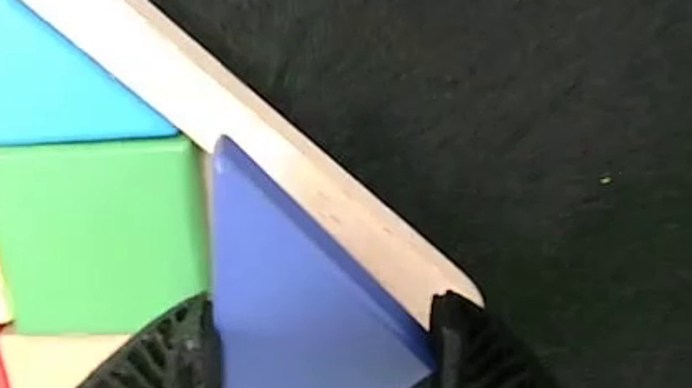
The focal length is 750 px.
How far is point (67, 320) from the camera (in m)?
0.136
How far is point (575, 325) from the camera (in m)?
0.141
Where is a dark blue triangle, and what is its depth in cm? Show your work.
Position in the image: (296, 317)
Edges: (215, 322), (412, 319)
Span in the image = √((412 − 215)² + (322 − 319)²) = 197 px
Actual span ≈ 3.2 cm
Distance = focal length × actual span / span in the image = 750 × 3.2 / 197 = 12.2 cm
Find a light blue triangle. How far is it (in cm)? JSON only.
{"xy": [30, 60], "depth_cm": 11.9}
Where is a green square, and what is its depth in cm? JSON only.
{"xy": [87, 236], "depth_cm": 13.0}
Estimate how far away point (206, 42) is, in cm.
12.2
